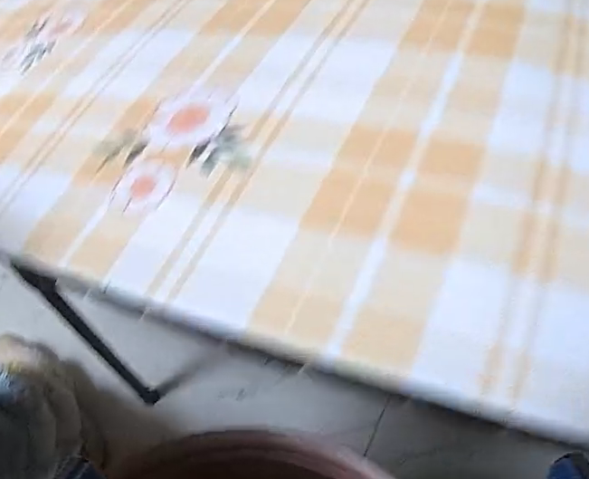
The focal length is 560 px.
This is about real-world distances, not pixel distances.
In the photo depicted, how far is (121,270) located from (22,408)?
0.393m

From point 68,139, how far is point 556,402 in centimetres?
22.4

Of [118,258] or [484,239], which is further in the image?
[118,258]

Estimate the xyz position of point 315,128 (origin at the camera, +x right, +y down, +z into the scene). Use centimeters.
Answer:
(0.7, -4.2, 20.6)

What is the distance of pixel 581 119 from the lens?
7.26 inches

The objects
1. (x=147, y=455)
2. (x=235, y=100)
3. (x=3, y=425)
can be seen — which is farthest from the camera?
(x=3, y=425)

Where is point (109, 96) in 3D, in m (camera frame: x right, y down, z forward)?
(-0.089, -0.070, 0.254)

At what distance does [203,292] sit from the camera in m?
0.170

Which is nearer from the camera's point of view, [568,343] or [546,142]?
[568,343]

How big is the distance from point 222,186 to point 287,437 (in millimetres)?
160

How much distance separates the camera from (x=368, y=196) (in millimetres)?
180

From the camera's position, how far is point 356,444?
61.6 cm

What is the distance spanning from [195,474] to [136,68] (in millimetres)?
233

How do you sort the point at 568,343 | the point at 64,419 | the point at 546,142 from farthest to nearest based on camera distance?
the point at 64,419, the point at 546,142, the point at 568,343

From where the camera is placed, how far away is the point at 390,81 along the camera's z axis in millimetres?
215

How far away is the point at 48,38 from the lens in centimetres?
32.2

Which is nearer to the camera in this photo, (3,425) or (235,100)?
(235,100)

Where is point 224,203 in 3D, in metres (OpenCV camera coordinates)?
(-0.024, -0.013, 0.192)

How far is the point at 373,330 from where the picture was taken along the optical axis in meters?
0.150

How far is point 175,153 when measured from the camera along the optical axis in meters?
0.215

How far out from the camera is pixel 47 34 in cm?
32.6

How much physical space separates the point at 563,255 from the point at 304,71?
132mm

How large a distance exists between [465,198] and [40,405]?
1.640 ft
